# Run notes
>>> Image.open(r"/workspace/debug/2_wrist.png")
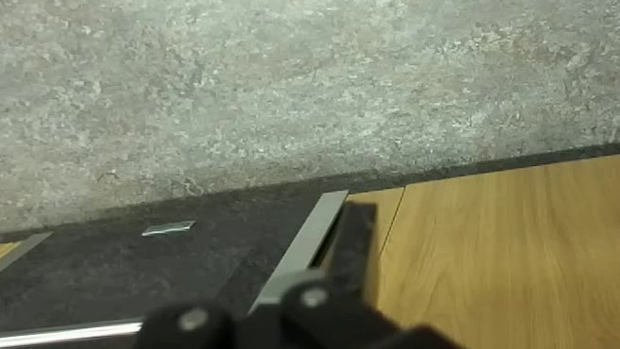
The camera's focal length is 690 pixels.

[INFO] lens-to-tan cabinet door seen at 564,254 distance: 0.82 metres
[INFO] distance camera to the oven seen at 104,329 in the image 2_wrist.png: 0.83 metres
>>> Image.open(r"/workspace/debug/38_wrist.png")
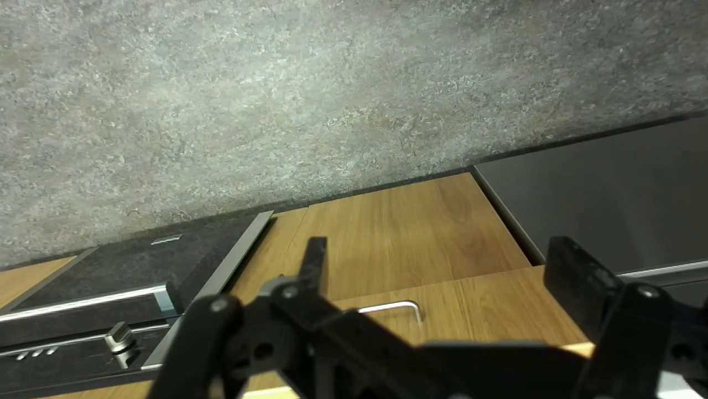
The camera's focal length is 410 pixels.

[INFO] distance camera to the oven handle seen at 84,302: 0.76 metres
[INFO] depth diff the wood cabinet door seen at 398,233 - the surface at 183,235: -0.29 metres
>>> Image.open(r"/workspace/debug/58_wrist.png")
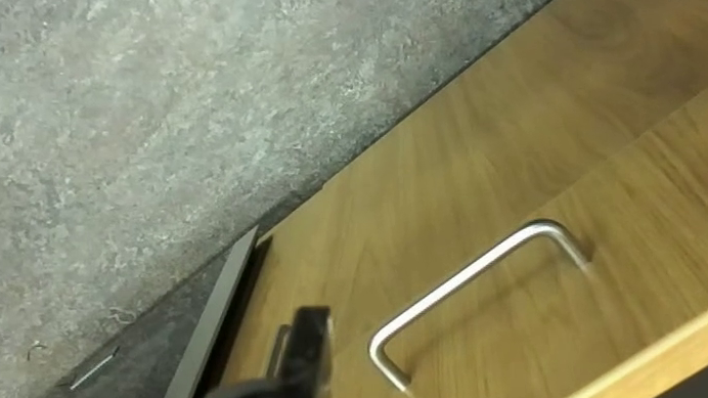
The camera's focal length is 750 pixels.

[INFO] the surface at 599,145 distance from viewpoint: 0.51 metres
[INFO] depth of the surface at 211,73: 1.09 metres
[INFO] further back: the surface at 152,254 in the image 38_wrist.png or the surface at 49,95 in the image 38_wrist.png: the surface at 49,95 in the image 38_wrist.png
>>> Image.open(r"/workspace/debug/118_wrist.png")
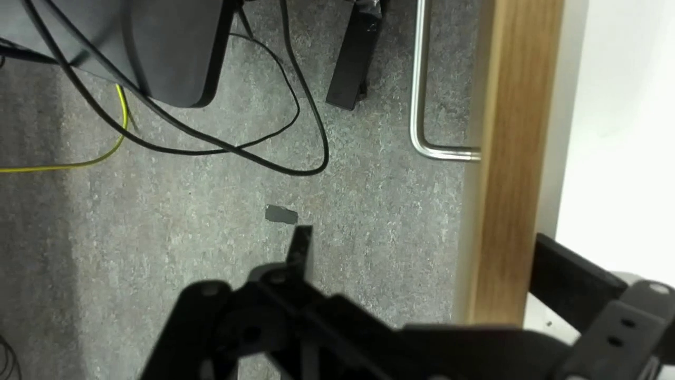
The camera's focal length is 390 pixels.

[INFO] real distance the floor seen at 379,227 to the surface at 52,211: 1.16 metres
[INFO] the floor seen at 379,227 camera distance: 1.02 metres
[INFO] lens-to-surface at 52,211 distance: 1.36 metres
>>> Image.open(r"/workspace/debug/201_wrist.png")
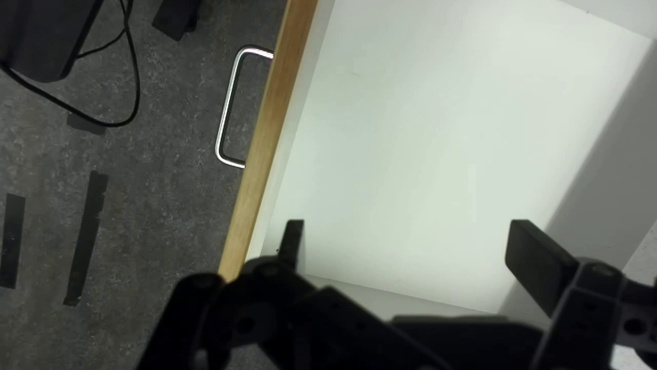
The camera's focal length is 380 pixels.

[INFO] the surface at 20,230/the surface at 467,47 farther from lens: the surface at 20,230
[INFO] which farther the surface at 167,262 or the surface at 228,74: the surface at 167,262
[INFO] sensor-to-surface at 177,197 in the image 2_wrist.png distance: 1.45 metres
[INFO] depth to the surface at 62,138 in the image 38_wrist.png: 1.28 metres
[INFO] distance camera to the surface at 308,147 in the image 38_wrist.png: 1.22 metres
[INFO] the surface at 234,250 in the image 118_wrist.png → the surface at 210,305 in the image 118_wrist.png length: 1.10 metres
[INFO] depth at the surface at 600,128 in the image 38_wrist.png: 1.13 metres
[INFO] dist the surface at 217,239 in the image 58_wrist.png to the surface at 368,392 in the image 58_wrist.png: 0.86 metres
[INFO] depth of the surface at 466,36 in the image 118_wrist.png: 0.88 metres
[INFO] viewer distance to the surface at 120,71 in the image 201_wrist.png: 1.01 metres
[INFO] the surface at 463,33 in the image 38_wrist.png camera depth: 1.08 metres
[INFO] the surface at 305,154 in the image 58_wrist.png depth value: 1.13 metres
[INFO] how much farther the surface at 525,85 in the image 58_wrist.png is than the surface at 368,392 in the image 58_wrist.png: 0.37 metres
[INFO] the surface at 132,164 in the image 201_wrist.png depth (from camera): 1.10 metres
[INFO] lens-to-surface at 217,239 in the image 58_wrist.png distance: 1.20 metres
